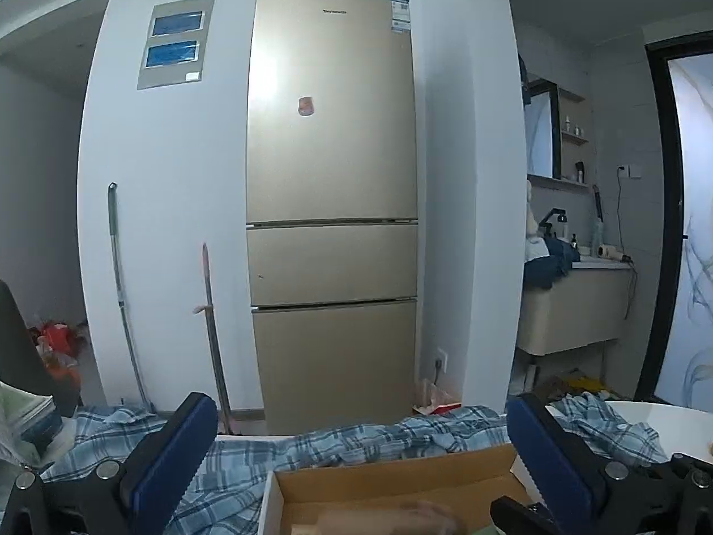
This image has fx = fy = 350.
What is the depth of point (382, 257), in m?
1.075
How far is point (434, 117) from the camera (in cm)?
144.6
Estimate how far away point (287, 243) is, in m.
1.004
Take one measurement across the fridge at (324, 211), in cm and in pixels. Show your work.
True size ≈ 51.7 cm
Endpoints: (247, 211), (417, 211)
Size in the image = 417 - 247 = 170 px
